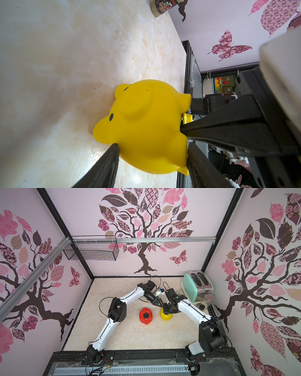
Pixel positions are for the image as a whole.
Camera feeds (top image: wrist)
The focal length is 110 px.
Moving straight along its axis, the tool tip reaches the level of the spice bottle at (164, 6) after 10.6 in.
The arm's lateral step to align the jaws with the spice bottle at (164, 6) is 1.3 in to the right.
